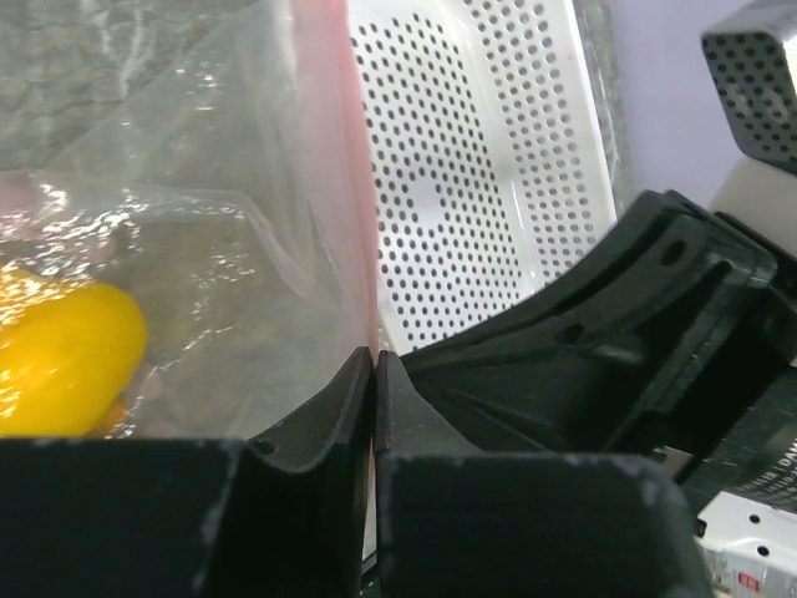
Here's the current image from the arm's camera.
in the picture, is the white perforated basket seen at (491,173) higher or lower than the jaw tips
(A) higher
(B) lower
A
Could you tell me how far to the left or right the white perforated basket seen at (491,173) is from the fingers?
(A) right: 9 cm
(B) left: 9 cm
A
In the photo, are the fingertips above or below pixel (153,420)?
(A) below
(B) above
B
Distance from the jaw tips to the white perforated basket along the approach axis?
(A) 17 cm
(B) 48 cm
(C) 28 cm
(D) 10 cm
C
